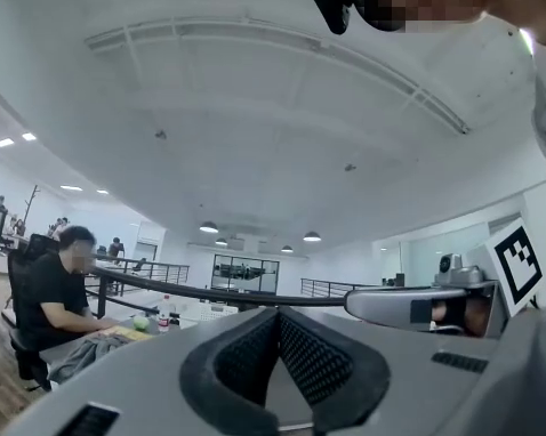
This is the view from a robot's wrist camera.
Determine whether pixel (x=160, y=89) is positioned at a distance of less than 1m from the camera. no
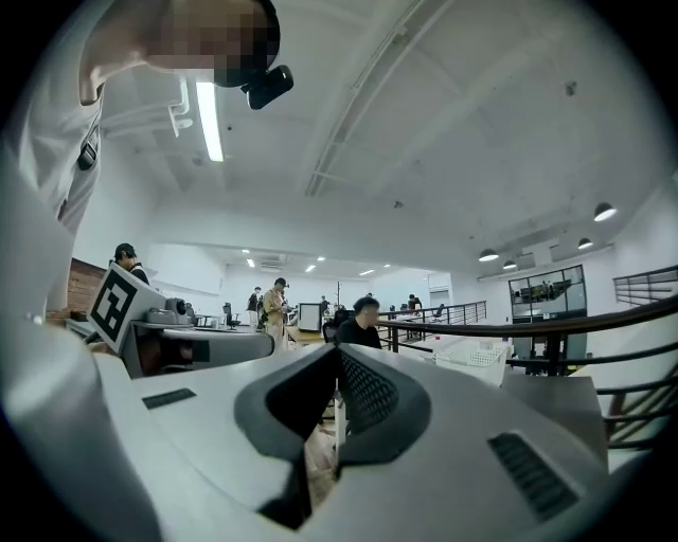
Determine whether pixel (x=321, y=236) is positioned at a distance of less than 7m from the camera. yes
